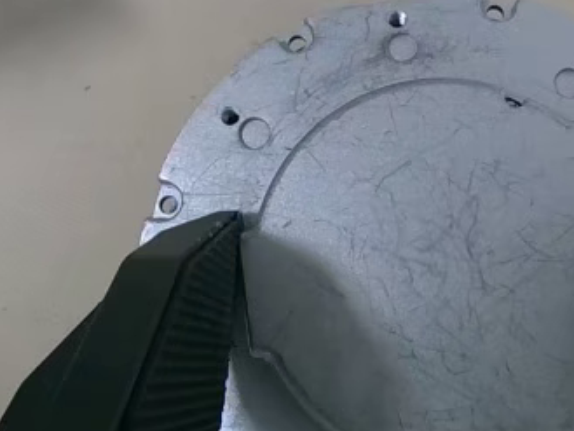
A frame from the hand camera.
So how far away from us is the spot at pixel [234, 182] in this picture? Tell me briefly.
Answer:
Roughly 10.3 cm.
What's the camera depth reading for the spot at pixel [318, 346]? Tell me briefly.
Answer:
Around 9.6 cm.
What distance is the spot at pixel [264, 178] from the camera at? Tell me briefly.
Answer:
Somewhere near 10.1 cm.
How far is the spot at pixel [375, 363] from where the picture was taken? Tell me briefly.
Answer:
Around 9.5 cm.
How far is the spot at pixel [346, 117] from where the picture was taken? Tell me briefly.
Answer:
Roughly 10.0 cm.
